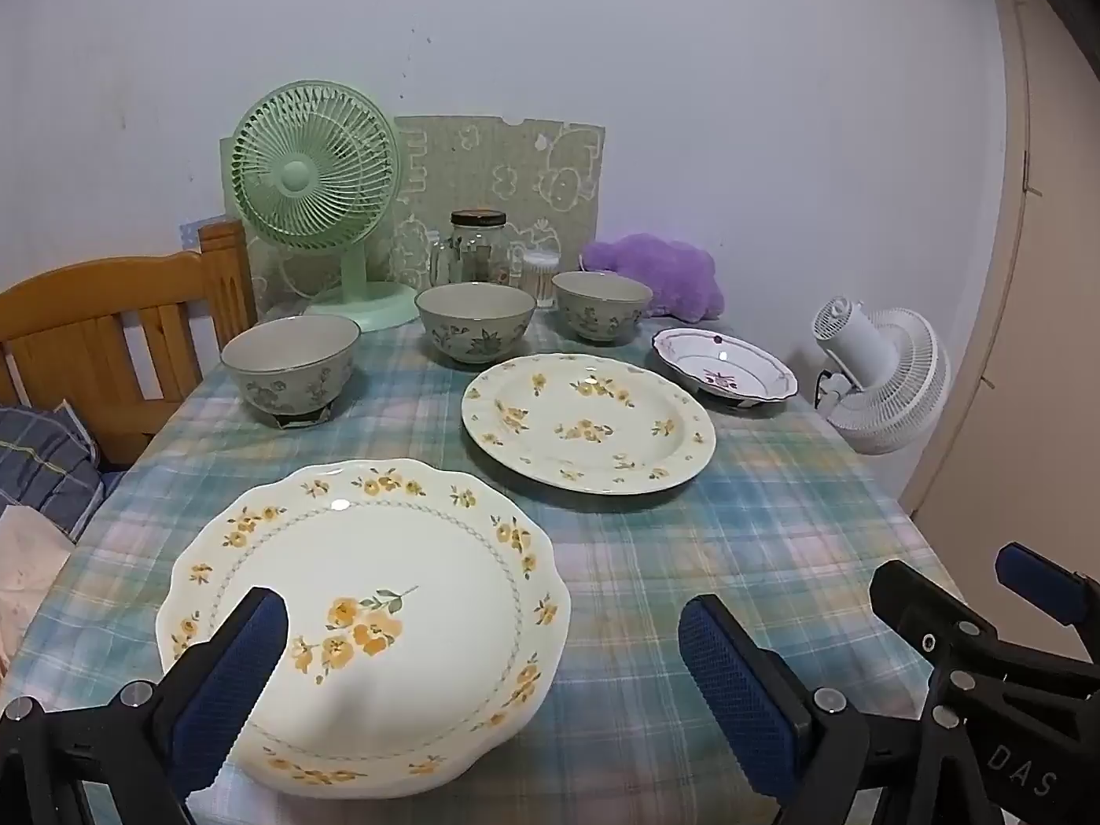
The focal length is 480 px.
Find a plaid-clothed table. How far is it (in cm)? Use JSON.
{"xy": [753, 535], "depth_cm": 30.5}
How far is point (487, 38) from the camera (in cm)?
49.6
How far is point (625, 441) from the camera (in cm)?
38.5
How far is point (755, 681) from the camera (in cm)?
7.2
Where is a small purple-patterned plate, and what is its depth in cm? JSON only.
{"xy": [726, 373], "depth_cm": 50.7}
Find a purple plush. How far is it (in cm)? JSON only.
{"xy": [667, 275], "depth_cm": 62.8}
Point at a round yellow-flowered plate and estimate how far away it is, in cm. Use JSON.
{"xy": [588, 421], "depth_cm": 40.9}
